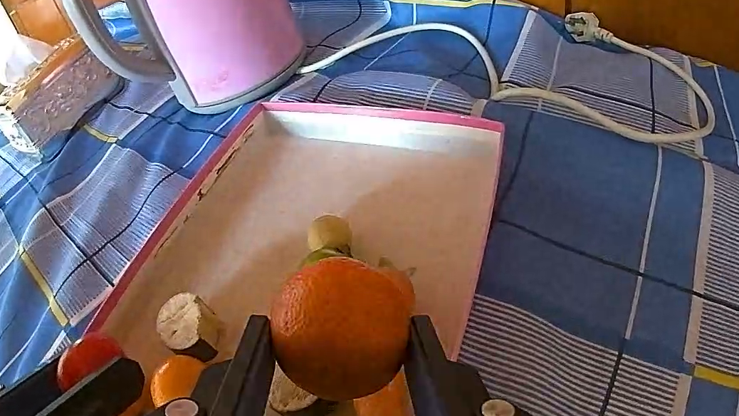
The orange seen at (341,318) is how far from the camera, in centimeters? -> 10.3cm
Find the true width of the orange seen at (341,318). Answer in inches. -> 1.4in
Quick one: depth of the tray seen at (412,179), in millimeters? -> 280mm
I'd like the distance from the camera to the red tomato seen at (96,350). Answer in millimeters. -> 143mm
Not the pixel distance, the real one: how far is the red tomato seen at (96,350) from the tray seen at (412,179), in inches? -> 8.3in
